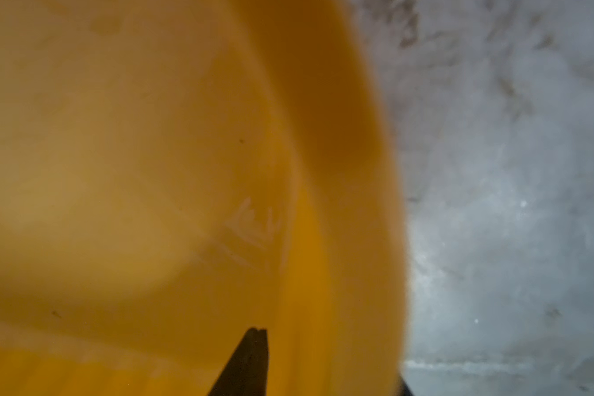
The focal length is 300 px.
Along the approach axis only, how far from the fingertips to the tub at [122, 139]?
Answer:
21 mm.
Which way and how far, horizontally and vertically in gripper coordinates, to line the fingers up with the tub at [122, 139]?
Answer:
Left: 57 mm / up: 56 mm.
